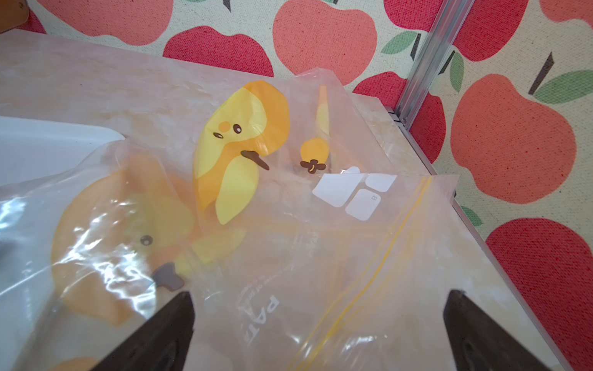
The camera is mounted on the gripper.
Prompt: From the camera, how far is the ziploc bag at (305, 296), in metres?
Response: 0.195 m

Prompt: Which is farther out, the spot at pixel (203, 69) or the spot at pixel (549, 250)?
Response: the spot at pixel (203, 69)

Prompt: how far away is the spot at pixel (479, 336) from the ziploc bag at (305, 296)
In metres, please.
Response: 0.131 m

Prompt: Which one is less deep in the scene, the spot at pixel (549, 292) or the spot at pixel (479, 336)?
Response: the spot at pixel (479, 336)

